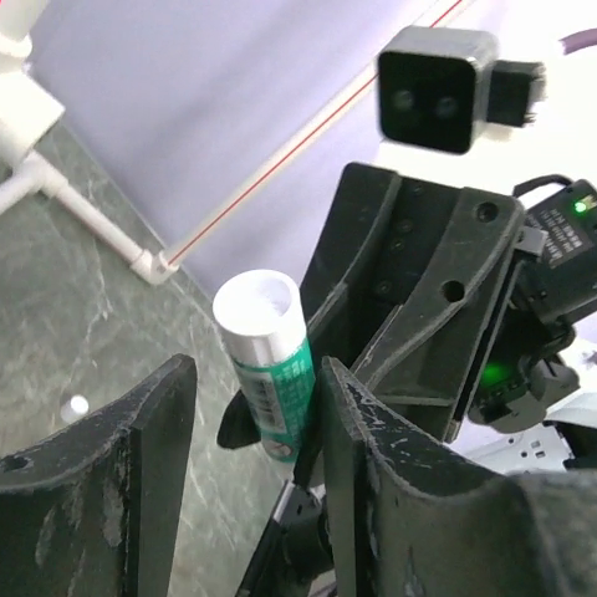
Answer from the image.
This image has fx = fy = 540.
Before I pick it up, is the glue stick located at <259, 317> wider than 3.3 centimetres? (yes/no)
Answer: No
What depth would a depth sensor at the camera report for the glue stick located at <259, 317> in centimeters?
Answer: About 11.4 centimetres
